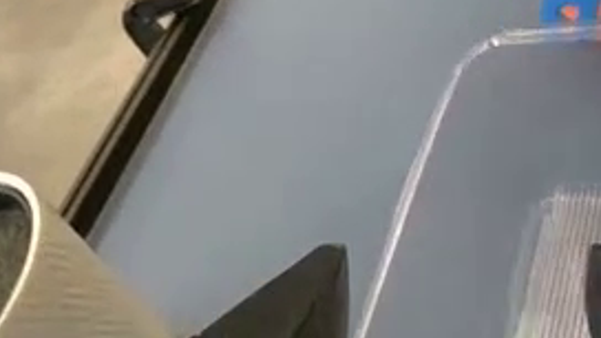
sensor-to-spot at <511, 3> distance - 45.9 centimetres.
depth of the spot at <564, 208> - 34.5 centimetres.
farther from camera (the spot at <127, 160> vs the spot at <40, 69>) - The spot at <40, 69>.
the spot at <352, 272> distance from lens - 39.3 centimetres.
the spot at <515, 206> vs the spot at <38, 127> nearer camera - The spot at <515, 206>.
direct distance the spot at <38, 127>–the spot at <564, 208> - 236.6 centimetres.
